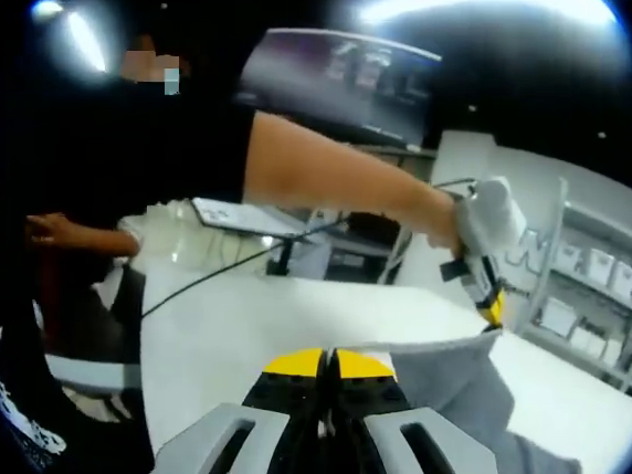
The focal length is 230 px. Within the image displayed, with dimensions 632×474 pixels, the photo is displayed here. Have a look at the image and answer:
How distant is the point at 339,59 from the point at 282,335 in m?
0.720

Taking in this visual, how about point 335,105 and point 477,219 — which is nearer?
point 477,219

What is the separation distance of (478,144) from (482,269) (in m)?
2.987

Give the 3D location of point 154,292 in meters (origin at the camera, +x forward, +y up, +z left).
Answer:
(0.300, -0.085, 0.258)

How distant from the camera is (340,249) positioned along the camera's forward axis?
7.813 feet

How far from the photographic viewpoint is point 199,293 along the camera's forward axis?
362 millimetres

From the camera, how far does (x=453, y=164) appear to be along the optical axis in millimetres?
2479

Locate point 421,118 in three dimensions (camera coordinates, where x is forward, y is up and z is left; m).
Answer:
(0.512, 0.312, -0.273)

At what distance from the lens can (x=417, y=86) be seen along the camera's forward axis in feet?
1.649

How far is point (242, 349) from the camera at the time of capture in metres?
0.267

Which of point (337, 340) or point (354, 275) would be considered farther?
point (354, 275)

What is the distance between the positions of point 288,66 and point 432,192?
627 millimetres

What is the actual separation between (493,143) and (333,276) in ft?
8.511

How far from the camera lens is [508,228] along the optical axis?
17.1 cm

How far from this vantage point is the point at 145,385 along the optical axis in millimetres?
142

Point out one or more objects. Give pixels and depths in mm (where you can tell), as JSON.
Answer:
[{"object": "table", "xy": [218, 333], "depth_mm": 279}, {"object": "towel", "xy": [449, 399]}, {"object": "cable", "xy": [233, 265]}]

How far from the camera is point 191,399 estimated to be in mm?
156

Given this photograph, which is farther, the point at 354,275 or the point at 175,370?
the point at 354,275
